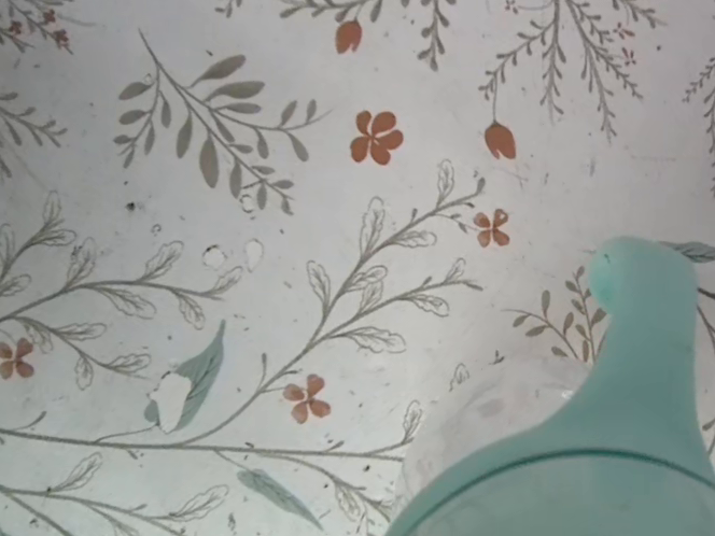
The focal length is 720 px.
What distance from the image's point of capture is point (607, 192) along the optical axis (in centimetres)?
22.3

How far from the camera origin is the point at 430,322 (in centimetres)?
23.5

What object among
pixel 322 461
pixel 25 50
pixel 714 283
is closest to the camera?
pixel 714 283

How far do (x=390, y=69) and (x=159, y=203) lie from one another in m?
0.08

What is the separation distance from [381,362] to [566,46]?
4.42 inches

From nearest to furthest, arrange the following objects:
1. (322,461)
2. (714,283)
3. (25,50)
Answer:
(714,283), (322,461), (25,50)

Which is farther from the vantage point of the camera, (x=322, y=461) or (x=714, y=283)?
(x=322, y=461)

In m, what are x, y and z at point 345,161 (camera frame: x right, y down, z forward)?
(-0.001, -0.032, 0.244)

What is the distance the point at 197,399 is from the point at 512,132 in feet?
0.41

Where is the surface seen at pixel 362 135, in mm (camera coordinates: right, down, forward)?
(4, -40, 243)

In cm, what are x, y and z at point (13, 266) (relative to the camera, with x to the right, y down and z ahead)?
(-9.8, 0.0, 26.6)

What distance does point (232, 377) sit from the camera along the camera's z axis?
249 mm

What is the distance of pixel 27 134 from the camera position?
26.7 cm

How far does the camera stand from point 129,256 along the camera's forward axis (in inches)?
10.15

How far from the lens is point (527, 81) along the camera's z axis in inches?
9.09

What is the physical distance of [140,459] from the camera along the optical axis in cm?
25.4

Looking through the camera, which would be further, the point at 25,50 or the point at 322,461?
the point at 25,50

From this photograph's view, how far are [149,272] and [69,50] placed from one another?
0.07m

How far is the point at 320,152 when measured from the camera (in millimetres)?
246

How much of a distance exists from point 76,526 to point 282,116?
0.13 meters

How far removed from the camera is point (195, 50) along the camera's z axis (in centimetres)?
25.6

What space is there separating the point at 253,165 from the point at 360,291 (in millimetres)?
50
